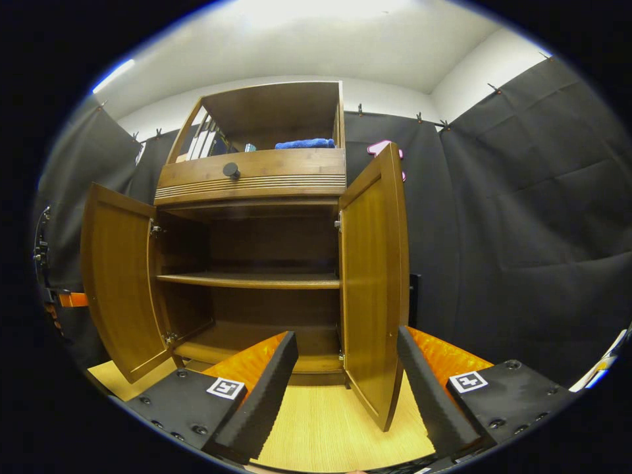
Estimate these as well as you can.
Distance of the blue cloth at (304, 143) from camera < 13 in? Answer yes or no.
no
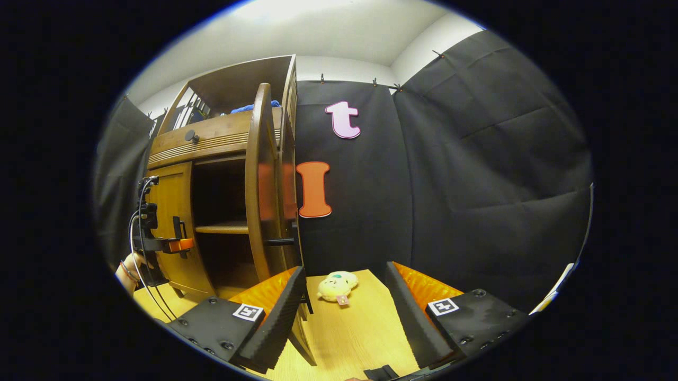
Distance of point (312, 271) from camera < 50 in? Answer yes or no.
yes
